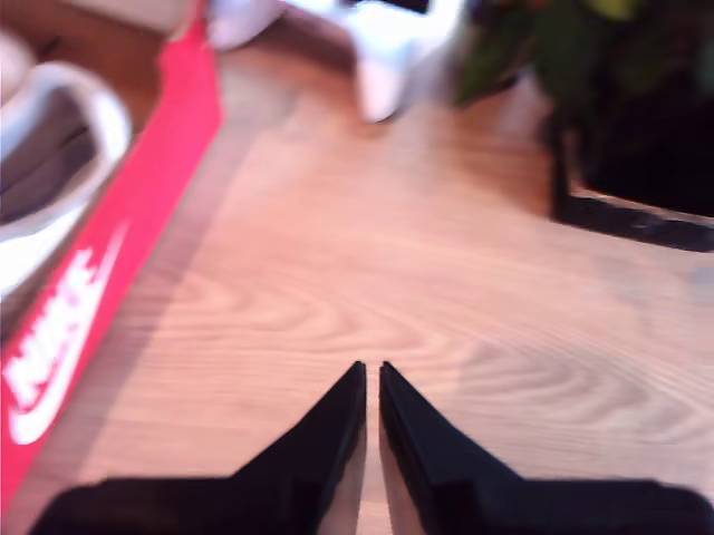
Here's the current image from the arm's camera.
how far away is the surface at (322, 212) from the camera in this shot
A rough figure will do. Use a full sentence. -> The camera sees the surface at (322, 212) at a depth of 34 cm.
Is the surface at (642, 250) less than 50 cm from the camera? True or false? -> true
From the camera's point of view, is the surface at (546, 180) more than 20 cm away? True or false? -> true
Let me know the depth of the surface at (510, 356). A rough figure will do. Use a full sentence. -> Relative to the camera, the surface at (510, 356) sits at a depth of 31 cm.
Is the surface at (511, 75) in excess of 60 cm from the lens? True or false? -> false
